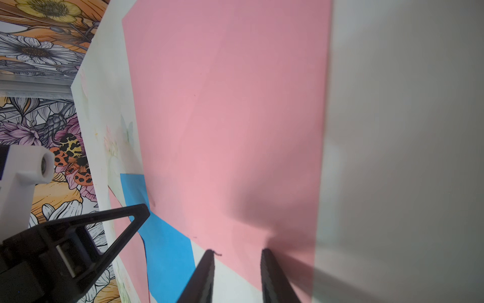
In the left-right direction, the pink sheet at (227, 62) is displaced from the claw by 0.6 cm to the left.
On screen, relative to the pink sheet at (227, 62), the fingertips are lower.
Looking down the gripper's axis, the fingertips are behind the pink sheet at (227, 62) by 3.3 cm.
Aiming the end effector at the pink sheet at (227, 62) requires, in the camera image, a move up.
